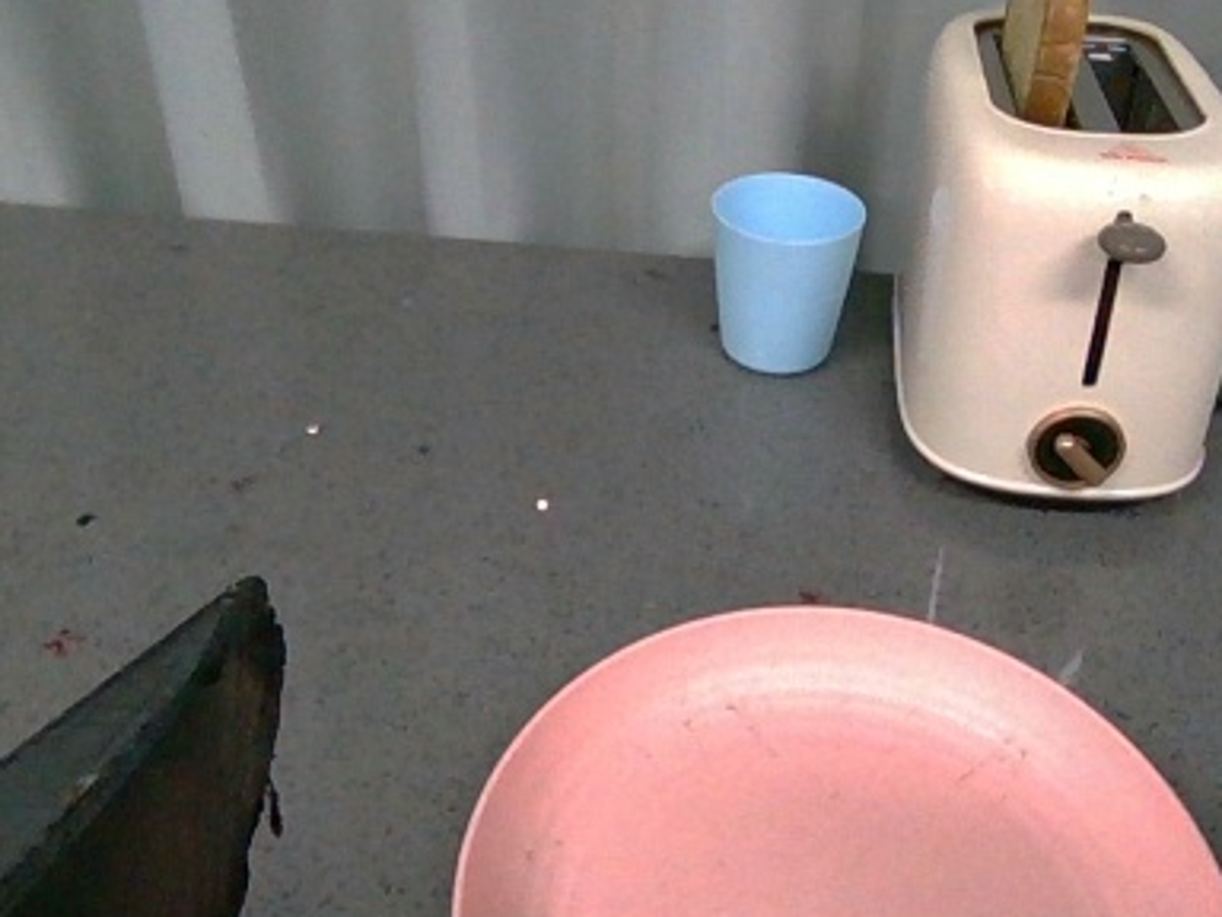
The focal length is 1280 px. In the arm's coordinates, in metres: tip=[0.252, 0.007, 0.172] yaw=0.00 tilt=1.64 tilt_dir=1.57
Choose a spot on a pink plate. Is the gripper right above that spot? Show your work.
Pink plate: at (854, 867)
Going straight down, the gripper lands: below the picture
Offset right in the picture: about 0.054 m
Offset up in the picture: about 0.215 m
Picture right, in the arm's axes = (cos(yaw), sin(yaw)) = (cos(0.00), sin(0.00)) = (1.000, 0.000)
Picture up, in the arm's axes = (-sin(yaw), cos(yaw)) = (0.000, 1.000)
Move = offset right * picture right + offset up * picture up = 0.054 * (1.000, 0.000) + 0.215 * (0.000, 1.000) = (0.054, 0.215) m
Target = tip + move = (0.252, 0.007) + (0.054, 0.215) = (0.306, 0.222) m
Distance to move = sqrt(0.054^2 + 0.215^2) = 0.222 m
Lined up (within 0.02 m)? 0.222 >= 0.02, so no
